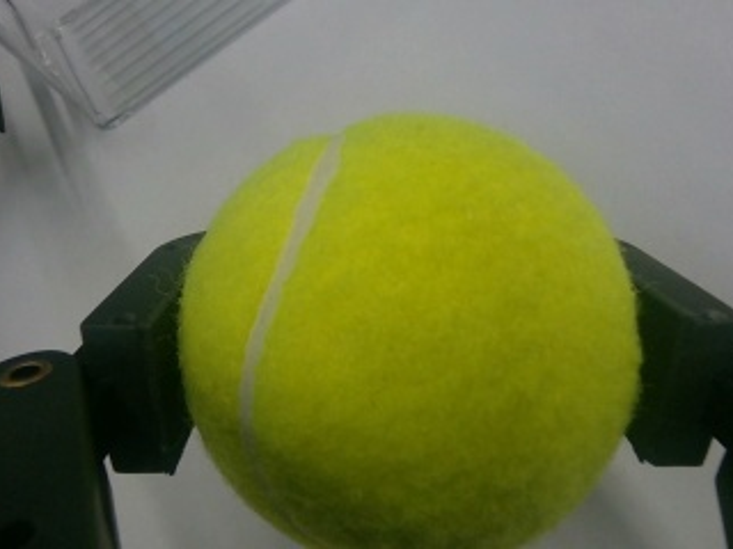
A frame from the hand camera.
Prompt: How far is the spot at (264,218) from where the picture was taken? Report lengths in cm. Tell me briefly.
Response: Looks like 6.5 cm.

Prompt: Give the depth of the ball at (408,332) relative to the camera. Report lengths in cm. Tell me briefly.
Response: I'd estimate 5.8 cm.

Prompt: Distance of the spot at (571,300) from the lens? Report lengths in cm. Tell me briefly.
Response: 6.4 cm or so.

Prompt: I'd like the distance from the camera to the spot at (33,399). Report lengths in cm. Tell me briefly.
Response: Roughly 6.4 cm from the viewpoint.

Prompt: whether the spot at (49,419) is farther from the viewer than the spot at (5,200)
Response: Nope

Prompt: Estimate depth: the spot at (202,298). Report lengths in cm. Tell me briefly.
Response: 6.6 cm, roughly.

